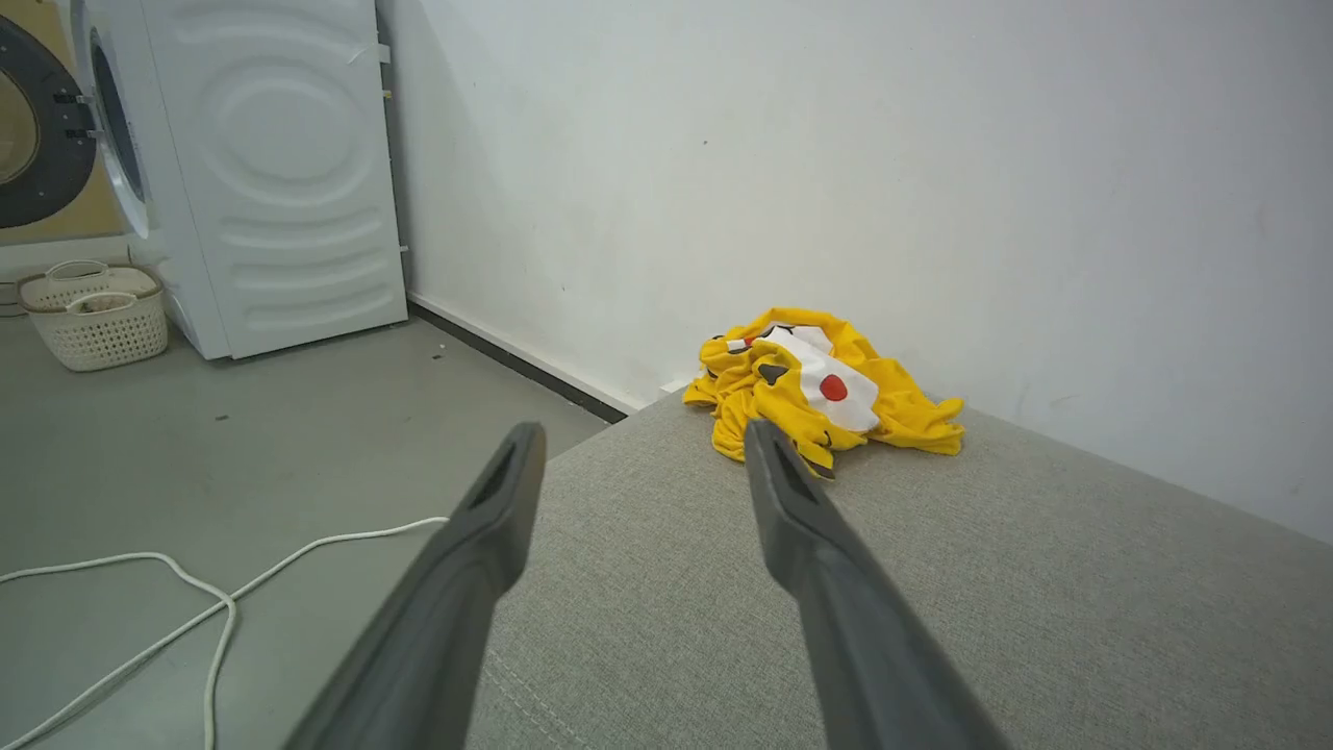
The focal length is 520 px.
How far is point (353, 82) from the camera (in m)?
1.15
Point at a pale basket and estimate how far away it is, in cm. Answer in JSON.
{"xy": [90, 300], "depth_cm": 104.8}
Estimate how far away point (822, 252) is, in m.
0.73
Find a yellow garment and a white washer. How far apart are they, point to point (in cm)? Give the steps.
Yellow garment: pixel (798, 373), depth: about 38.0 cm
White washer: pixel (233, 84), depth: about 98.2 cm
Gap across the image: about 110.7 cm
Depth gap = 98.2 - 38.0 = 60.2 cm
Distance = sqrt(gap across the image^2 + depth gap^2) = sqrt(110.7^2 + 60.2^2) = 126.0 cm
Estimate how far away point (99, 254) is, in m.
1.28
